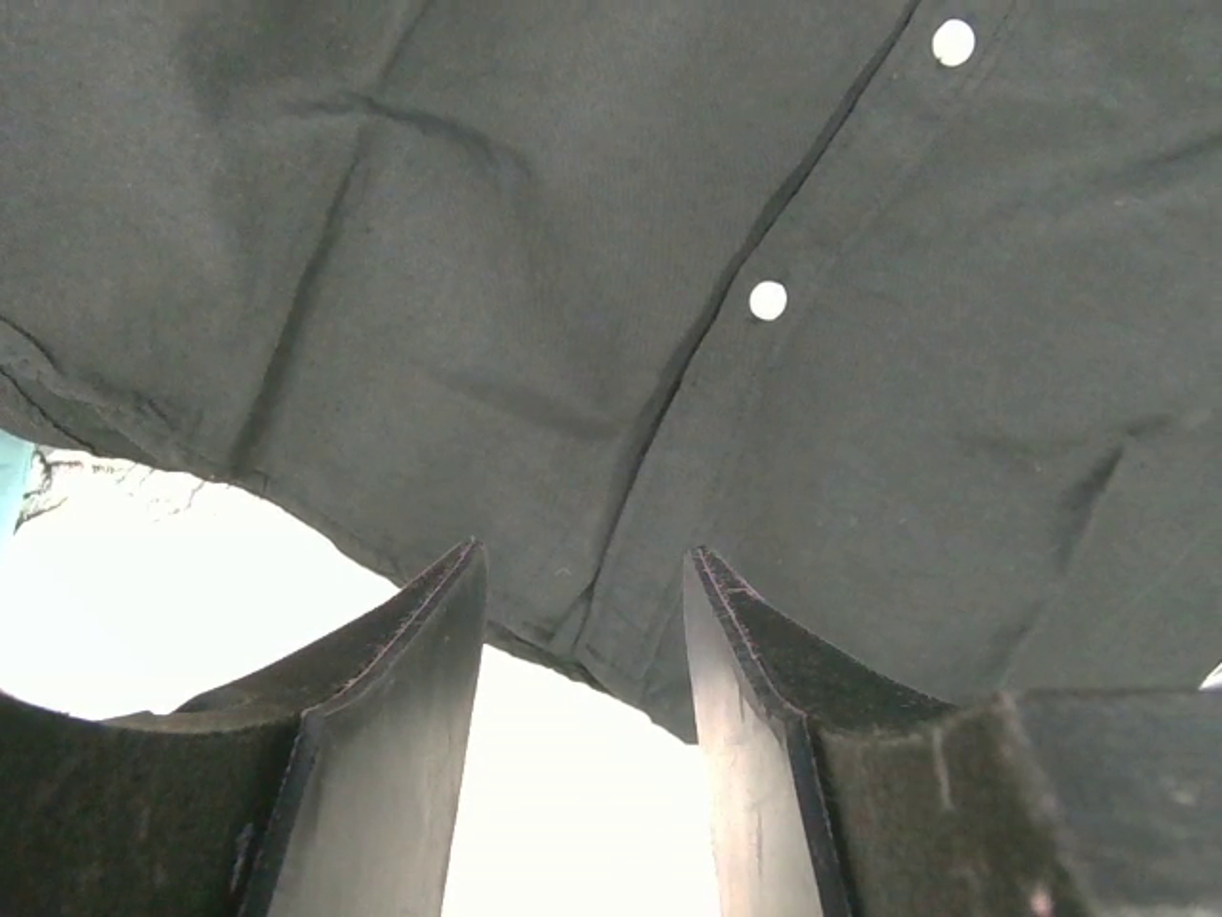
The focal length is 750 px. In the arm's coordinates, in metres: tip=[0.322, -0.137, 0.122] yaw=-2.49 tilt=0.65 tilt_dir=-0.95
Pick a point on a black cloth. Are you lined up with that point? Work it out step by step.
Black cloth: pixel (405, 268)
Where the gripper would land if lowered straight down: (589, 456)
Gap right in the image: about -0.054 m
Gap up in the image: about 0.059 m
Image right, in the arm's axes = (cos(yaw), sin(yaw)) = (cos(-2.49), sin(-2.49)) = (-0.795, -0.606)
Image up, in the arm's axes = (-sin(yaw), cos(yaw)) = (0.606, -0.795)
Move = gap right * image right + gap up * image up = -0.054 * (-0.795, -0.606) + 0.059 * (0.606, -0.795) = (0.079, -0.014) m
Target = tip + move = (0.322, -0.137) + (0.079, -0.014) = (0.401, -0.151) m
Distance to move = sqrt(0.079^2 + (-0.014)^2) = 0.080 m
Lined up (within 0.02 m)? 0.080 >= 0.02, so no
